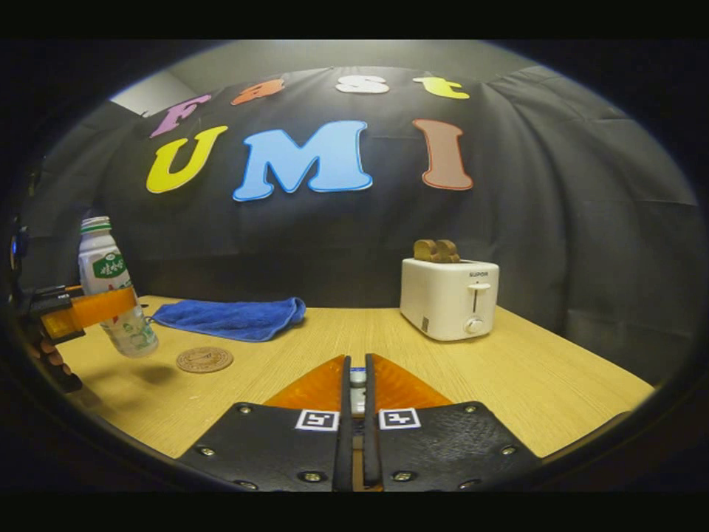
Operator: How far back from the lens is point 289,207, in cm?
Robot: About 53.0 centimeters.
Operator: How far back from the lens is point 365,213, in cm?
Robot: About 54.2 centimeters.
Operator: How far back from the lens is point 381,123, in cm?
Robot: About 51.9 centimeters.
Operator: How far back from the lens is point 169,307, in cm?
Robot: About 38.3 centimeters.
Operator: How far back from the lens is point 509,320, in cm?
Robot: About 42.4 centimeters.
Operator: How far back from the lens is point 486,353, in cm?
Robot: About 28.9 centimeters.
